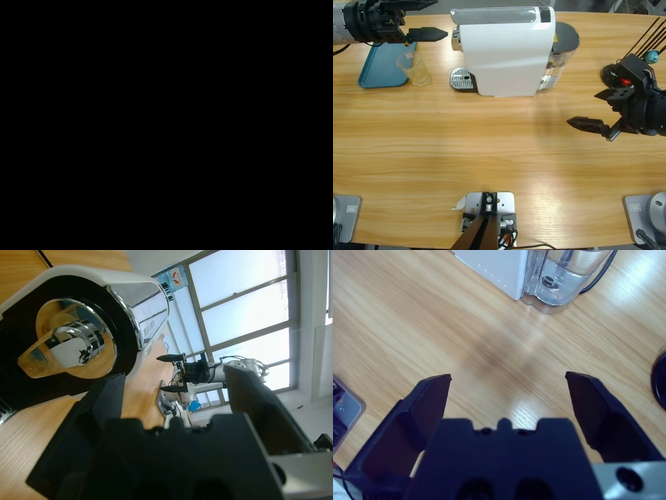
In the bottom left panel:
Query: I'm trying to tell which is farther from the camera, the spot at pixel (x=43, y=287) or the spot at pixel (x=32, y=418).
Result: spot at pixel (x=32, y=418)
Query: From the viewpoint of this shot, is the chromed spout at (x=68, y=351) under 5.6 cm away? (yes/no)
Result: no
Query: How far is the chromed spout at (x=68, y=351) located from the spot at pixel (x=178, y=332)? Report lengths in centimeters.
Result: 251.5
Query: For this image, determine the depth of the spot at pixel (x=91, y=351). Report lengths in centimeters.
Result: 11.9
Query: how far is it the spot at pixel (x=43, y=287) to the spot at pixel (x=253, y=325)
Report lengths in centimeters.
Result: 273.3
